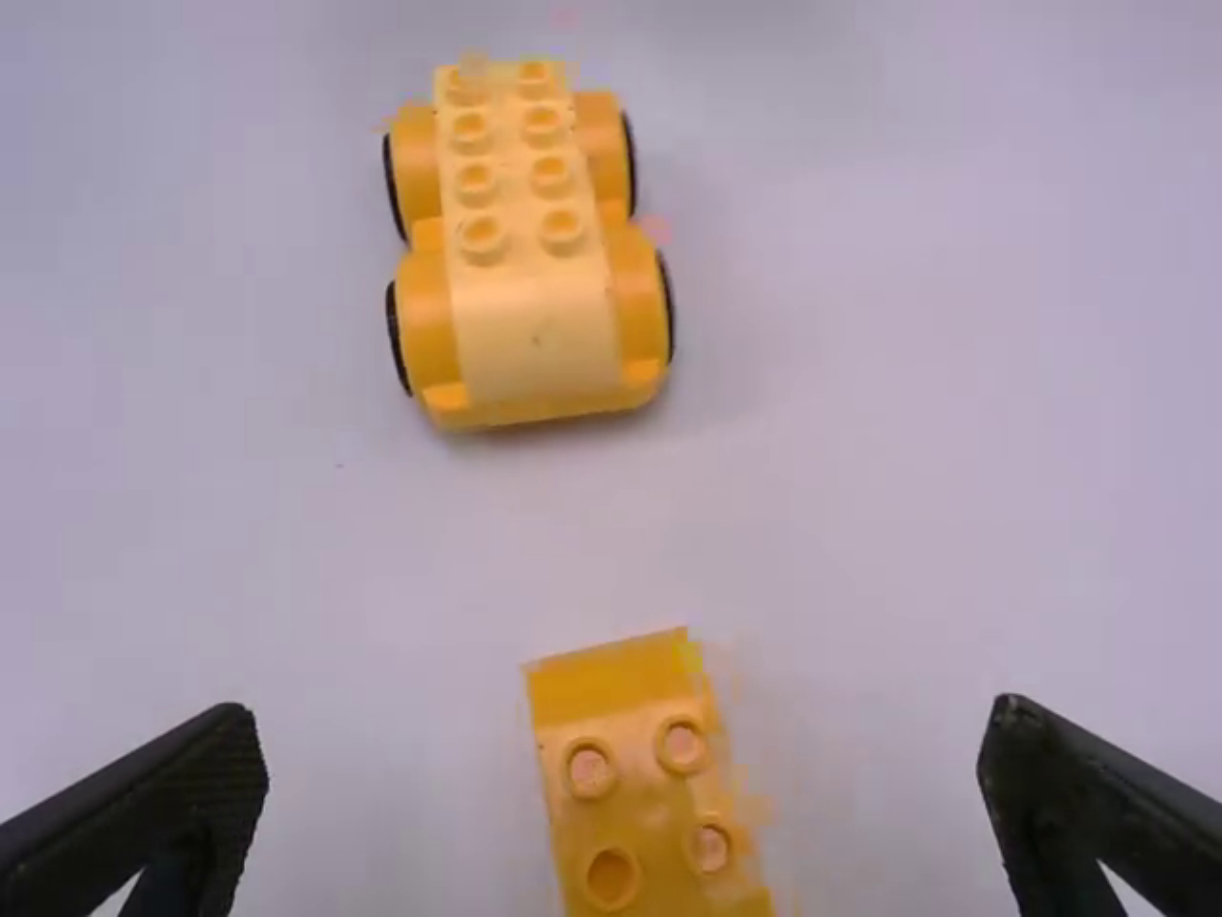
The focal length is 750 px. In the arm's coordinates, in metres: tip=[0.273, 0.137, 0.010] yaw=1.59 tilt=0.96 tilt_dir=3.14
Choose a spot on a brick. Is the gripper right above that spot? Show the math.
Brick: pixel (646, 772)
Going straight down, the gripper lands at: (615, 766)
Gap right in the image: about 0.005 m
Gap up in the image: about -0.001 m
Image right, in the arm's axes = (cos(yaw), sin(yaw)) = (cos(1.59), sin(1.59)) = (-0.019, 1.000)
Image up, in the arm's axes = (-sin(yaw), cos(yaw)) = (-1.000, -0.019)
Move = gap right * image right + gap up * image up = 0.005 * (-0.019, 1.000) + (-0.001) * (-1.000, -0.019) = (0.001, 0.005) m
Target = tip + move = (0.273, 0.137) + (0.001, 0.005) = (0.274, 0.142) m
Distance to move = sqrt(0.001^2 + 0.005^2) = 0.005 m
Lined up (within 0.02 m)? 0.005 < 0.02, so yes
